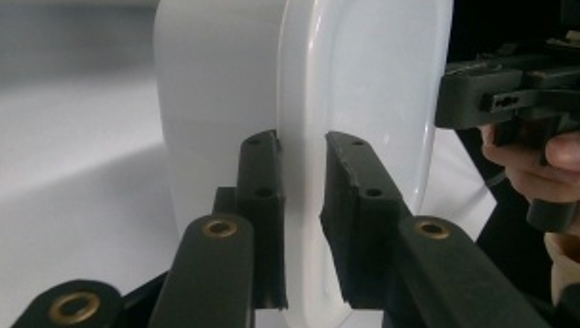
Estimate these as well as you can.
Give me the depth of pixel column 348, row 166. 95 millimeters.
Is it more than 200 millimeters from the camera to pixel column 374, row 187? Nope.
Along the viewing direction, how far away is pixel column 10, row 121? 171 millimeters.
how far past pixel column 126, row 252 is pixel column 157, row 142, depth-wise 37 millimeters.
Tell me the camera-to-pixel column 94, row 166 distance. 190 millimeters.
